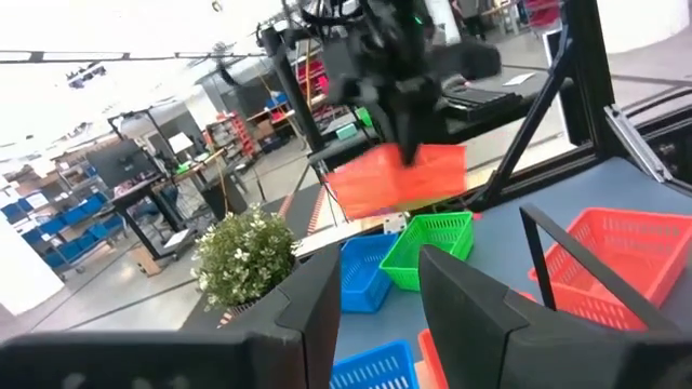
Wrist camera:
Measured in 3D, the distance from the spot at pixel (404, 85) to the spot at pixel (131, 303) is 3.78 m.
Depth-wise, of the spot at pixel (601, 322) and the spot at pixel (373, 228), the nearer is the spot at pixel (601, 322).
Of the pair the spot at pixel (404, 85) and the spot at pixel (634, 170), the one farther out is the spot at pixel (634, 170).
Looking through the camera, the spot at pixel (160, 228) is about 3.98 m away.
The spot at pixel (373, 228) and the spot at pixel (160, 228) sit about 3.89 m from each other.
